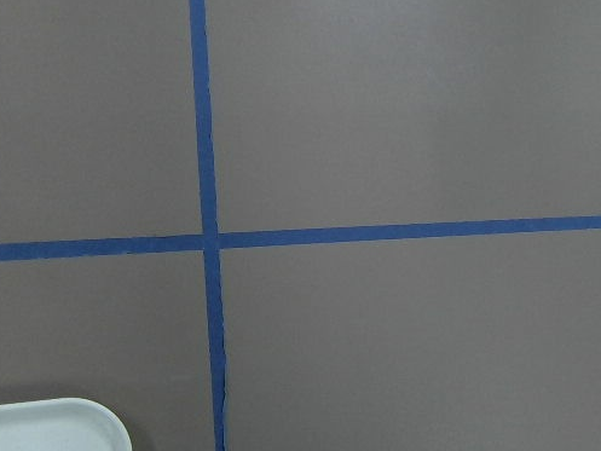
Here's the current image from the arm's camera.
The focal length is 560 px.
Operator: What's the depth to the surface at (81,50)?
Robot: Close to 13.9 in.
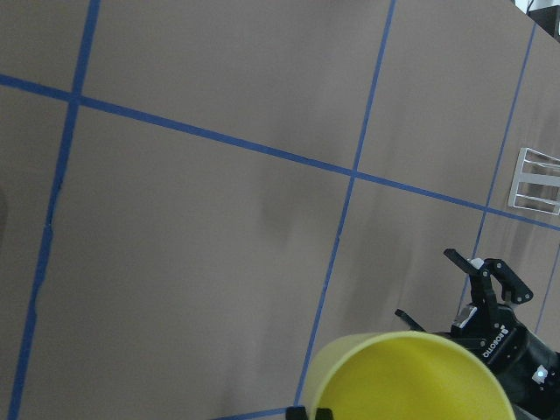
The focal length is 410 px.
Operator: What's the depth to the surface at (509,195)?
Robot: Close to 35.6 in.
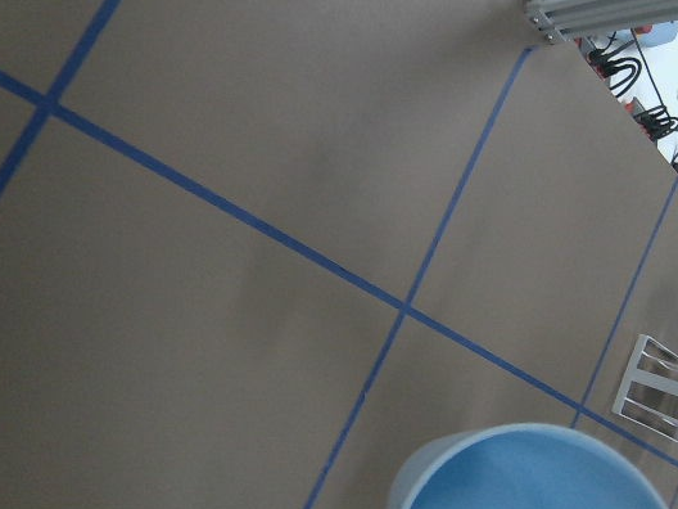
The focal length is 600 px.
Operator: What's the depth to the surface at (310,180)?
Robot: Close to 22.4 in.
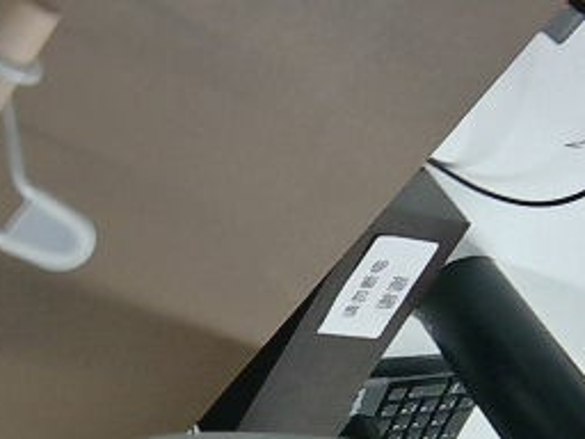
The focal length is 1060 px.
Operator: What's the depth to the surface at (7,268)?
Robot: Close to 19.4 in.
